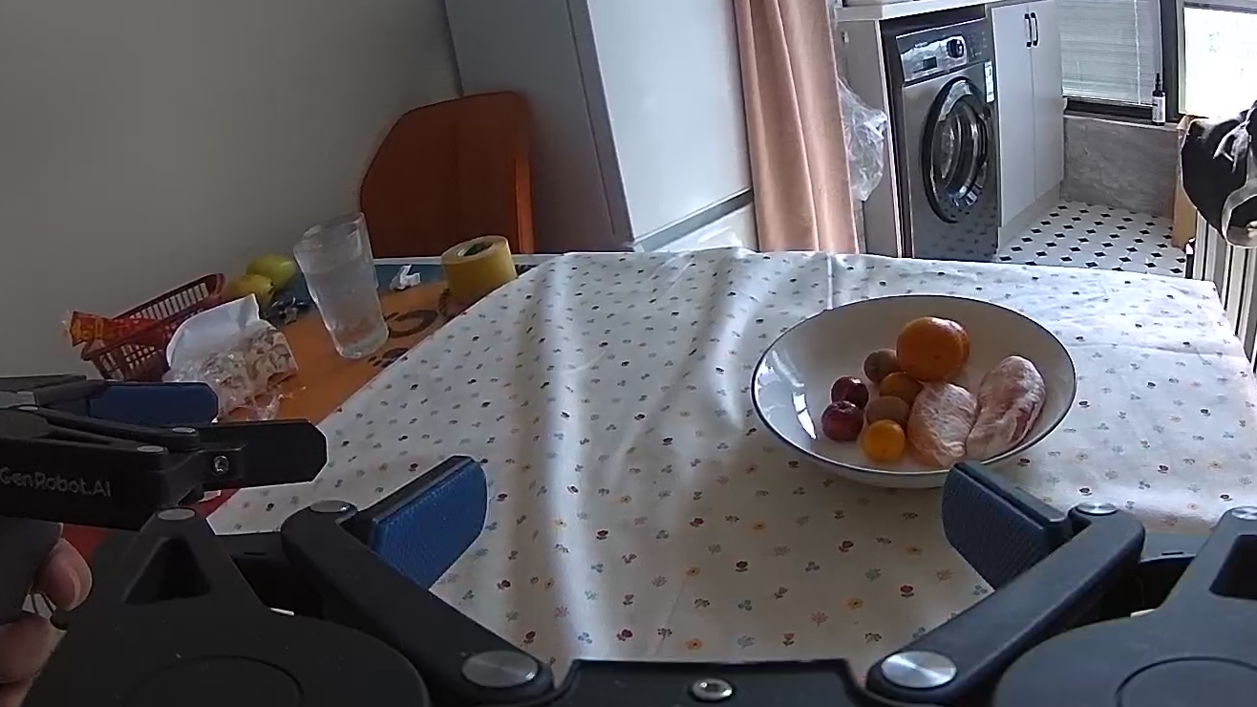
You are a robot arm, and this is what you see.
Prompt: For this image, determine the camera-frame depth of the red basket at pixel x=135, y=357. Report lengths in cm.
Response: Looks like 64.3cm.

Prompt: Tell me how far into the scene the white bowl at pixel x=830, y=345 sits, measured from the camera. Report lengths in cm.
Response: About 50.2cm.

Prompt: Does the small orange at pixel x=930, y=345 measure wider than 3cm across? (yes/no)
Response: Yes

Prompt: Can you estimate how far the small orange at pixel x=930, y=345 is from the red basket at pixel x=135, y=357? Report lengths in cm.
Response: Approximately 85.3cm.

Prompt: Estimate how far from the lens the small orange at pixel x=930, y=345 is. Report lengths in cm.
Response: That's 43.3cm.

